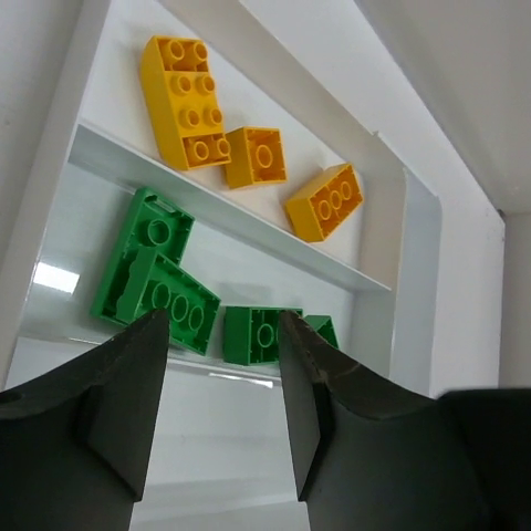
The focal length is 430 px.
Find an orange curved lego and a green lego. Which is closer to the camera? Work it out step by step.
Orange curved lego: at (175, 77), depth ≈ 20.2 cm
Green lego: at (249, 326), depth ≈ 22.9 cm
Depths: 20.2 < 22.9
Answer: orange curved lego
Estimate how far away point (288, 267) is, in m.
0.291
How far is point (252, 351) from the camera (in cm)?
24.0
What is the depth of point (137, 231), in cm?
20.0
